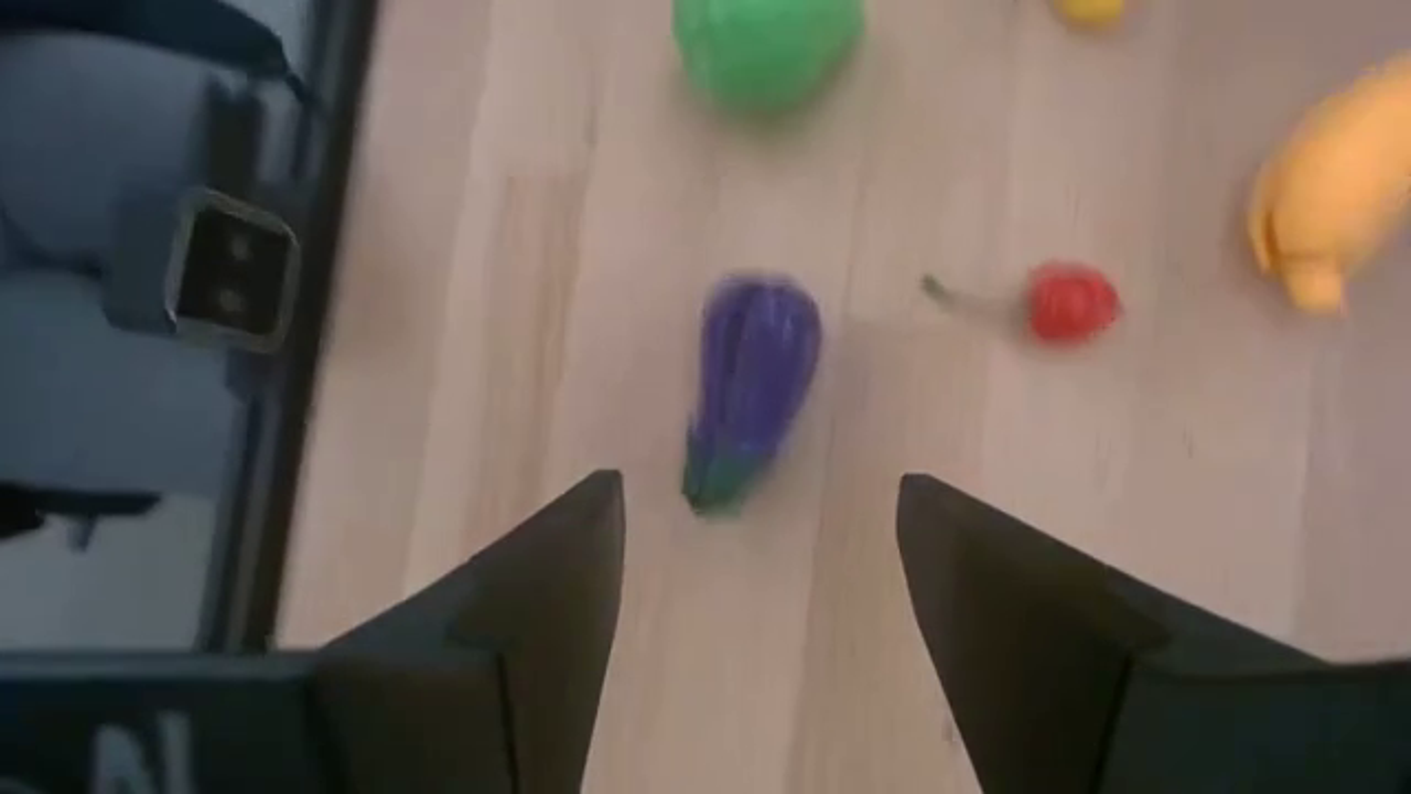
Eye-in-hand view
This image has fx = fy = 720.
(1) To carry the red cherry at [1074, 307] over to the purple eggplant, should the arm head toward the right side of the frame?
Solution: No
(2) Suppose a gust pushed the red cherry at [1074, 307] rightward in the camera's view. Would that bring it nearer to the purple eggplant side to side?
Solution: No
